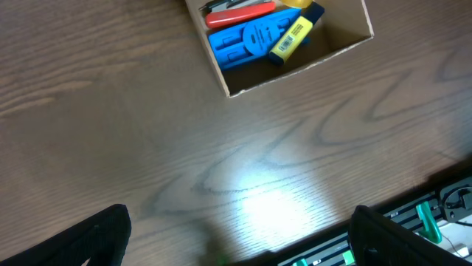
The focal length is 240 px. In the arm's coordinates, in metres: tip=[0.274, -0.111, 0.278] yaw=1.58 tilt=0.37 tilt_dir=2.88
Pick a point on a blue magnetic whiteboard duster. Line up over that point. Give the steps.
Blue magnetic whiteboard duster: at (243, 43)
Where the gripper would land: (218, 135)
Offset right in the picture ~ 0.035 m
Offset up in the picture ~ 0.135 m
Picture right, in the arm's axes = (cos(yaw), sin(yaw)) = (cos(1.58), sin(1.58)) = (-0.009, 1.000)
Picture up, in the arm's axes = (-sin(yaw), cos(yaw)) = (-1.000, -0.009)
Move = offset right * picture right + offset up * picture up = 0.035 * (-0.009, 1.000) + 0.135 * (-1.000, -0.009) = (-0.135, 0.034) m
Goal = tip + move = (0.274, -0.111) + (-0.135, 0.034) = (0.139, -0.077) m
Distance to move = sqrt((-0.135)**2 + 0.034**2) = 0.139 m
Already lined up (within 0.02 m)? 0.139 >= 0.02, so no
